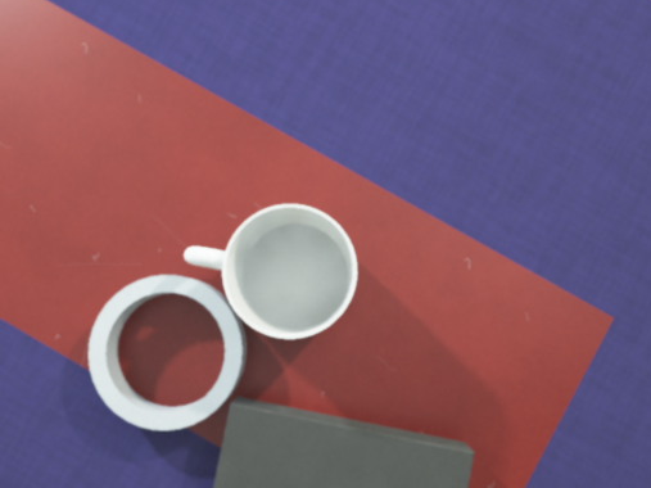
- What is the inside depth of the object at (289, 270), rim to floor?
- roughly 70 millimeters
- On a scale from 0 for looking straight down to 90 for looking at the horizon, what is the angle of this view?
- roughly 5 deg
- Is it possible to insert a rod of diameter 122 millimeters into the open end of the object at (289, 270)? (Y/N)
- N
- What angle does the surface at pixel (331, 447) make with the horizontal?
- roughly 0 deg
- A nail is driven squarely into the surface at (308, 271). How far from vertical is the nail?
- roughly 0 deg
